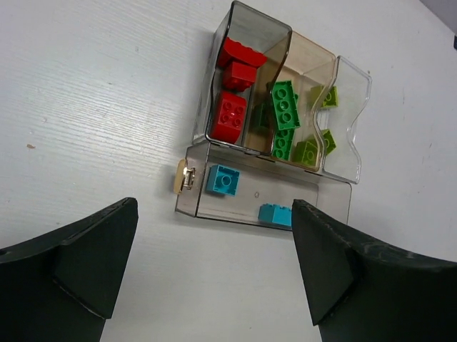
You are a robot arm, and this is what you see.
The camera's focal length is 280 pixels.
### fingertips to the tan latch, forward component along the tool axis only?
About 104 mm.

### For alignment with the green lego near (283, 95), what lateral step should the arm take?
83 mm right, more or less.

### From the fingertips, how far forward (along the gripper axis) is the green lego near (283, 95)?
Approx. 233 mm.

